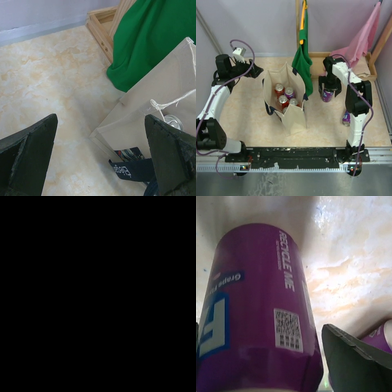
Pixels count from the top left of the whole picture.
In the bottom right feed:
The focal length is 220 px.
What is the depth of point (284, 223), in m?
0.154
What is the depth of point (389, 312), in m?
0.230
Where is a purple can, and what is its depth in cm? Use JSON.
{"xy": [255, 343], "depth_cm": 9.2}
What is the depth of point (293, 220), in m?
0.152
